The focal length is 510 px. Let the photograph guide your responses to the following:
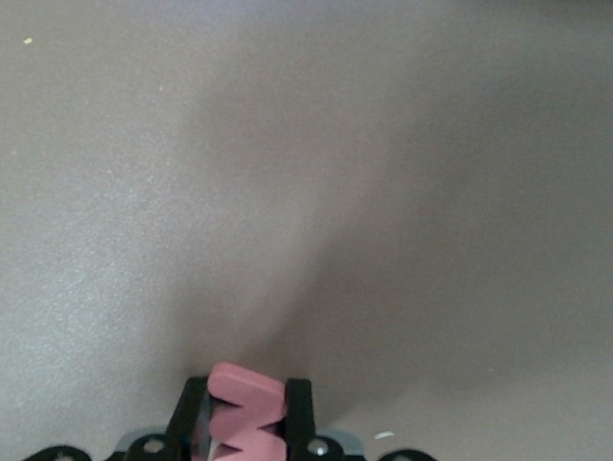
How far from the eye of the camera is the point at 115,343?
0.153 metres

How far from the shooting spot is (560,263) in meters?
0.153

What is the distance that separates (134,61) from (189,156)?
32 millimetres

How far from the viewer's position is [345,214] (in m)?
0.150

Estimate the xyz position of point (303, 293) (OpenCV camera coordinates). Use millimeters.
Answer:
(-1, 19, 153)

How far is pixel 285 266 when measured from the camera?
5.96 inches

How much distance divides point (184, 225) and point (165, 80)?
0.141 ft

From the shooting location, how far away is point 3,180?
14.6 centimetres

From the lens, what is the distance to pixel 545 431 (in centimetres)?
16.0

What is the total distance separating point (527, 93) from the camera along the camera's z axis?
14.7 centimetres

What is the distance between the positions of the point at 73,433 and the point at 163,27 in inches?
5.02

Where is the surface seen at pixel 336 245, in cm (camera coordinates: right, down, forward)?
(0.9, 0.4, 15.1)

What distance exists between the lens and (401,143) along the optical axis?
14.8 centimetres

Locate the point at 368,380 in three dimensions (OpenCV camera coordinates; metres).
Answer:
(0.019, 0.046, 0.156)

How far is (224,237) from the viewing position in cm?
15.0

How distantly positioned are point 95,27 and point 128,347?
9.5 cm

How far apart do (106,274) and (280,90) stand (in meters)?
0.076

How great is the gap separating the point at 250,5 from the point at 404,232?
0.079 m
